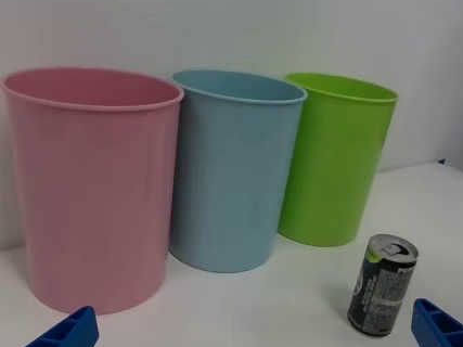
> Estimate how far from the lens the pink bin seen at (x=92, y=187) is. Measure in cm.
approximately 37.4 cm
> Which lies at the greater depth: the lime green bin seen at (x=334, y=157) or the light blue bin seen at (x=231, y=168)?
the lime green bin
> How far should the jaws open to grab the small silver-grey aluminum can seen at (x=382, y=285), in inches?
approximately 1.9 in
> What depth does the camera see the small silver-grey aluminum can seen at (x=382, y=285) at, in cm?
approximately 42.9 cm
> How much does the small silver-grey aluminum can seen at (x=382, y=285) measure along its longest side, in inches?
approximately 4.4 in
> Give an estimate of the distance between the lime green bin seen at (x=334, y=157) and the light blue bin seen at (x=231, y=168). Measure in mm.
approximately 165 mm
